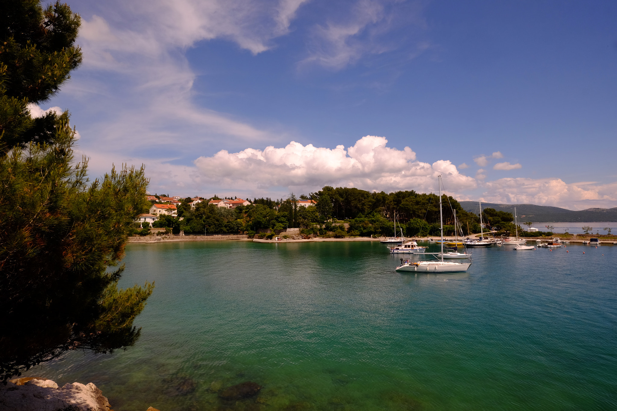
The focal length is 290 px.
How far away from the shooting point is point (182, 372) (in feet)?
42.4

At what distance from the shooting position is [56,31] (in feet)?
23.5

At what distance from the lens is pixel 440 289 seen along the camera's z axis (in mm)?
28000

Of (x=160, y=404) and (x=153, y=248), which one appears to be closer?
(x=160, y=404)

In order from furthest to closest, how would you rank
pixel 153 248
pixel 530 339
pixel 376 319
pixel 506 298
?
pixel 153 248 > pixel 506 298 > pixel 376 319 > pixel 530 339

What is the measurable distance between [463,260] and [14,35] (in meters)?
51.8

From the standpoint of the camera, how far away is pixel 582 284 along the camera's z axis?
28.5 meters

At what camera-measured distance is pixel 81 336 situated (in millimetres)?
7074

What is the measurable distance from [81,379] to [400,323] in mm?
17262

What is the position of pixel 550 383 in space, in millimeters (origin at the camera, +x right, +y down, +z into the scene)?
(10017, 7380, 11898)

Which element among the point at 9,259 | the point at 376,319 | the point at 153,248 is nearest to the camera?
the point at 9,259

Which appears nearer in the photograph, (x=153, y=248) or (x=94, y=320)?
(x=94, y=320)

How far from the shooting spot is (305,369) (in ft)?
43.4

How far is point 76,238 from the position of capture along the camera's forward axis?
540 cm

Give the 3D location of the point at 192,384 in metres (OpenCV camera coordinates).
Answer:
(-4.84, 7.47, 12.02)

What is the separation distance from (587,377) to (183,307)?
2438 cm

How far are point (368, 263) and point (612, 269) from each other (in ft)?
97.8

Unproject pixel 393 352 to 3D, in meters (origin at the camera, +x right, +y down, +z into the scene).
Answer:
(4.36, 7.60, 14.83)

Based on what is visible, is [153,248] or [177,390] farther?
[153,248]

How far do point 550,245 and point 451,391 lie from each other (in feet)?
226

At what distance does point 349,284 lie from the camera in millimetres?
30047

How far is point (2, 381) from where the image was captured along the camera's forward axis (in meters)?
8.11

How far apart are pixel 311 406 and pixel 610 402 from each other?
11.2 metres
